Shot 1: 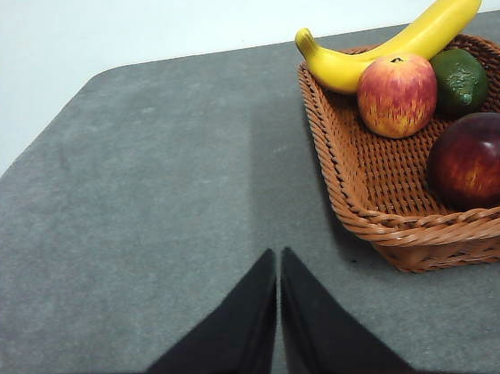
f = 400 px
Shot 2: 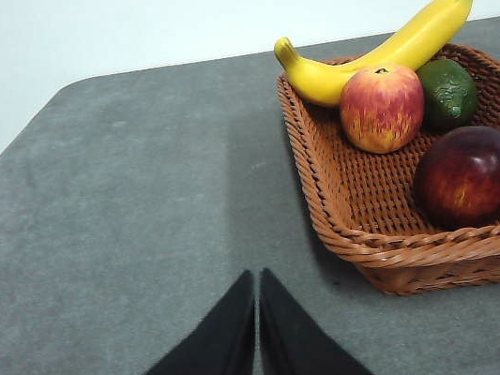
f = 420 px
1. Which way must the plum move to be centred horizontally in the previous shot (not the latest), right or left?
left
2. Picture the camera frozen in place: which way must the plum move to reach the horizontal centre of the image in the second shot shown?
left
